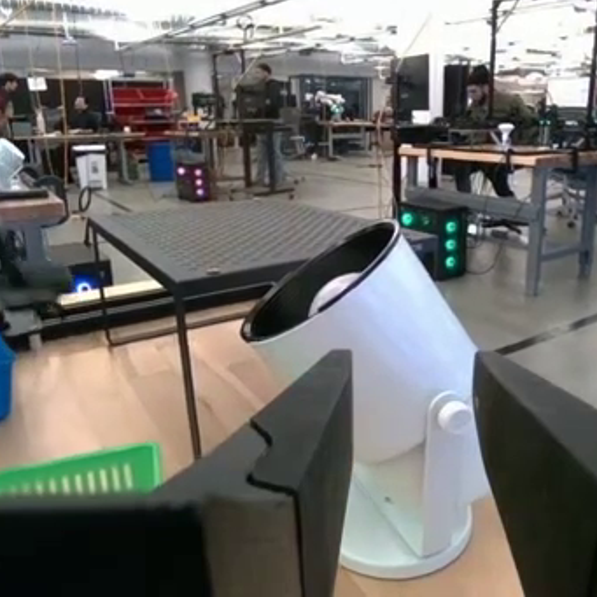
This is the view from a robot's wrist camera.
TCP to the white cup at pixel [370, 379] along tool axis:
6.1in
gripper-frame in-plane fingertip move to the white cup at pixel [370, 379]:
0.4in left, 3.6in down
